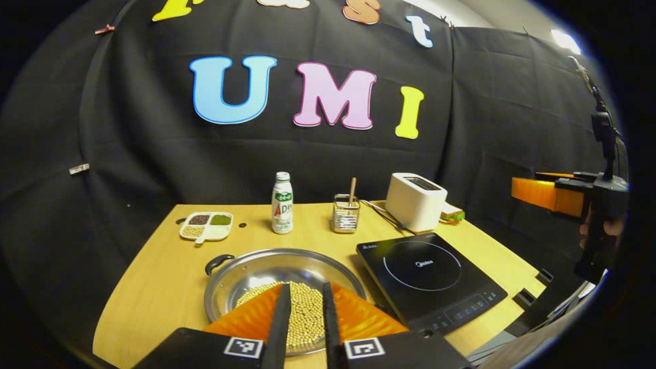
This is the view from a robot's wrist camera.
Between the toaster at column 416, row 201 and the cooktop at column 431, row 280, the one lying at greater depth is the toaster.
The distance from the worktop at column 160, row 290 to the bottle at column 282, row 203 is 16.6 inches.
From the viewpoint of this photo, the pot at column 247, row 276 is 14.6 inches away.
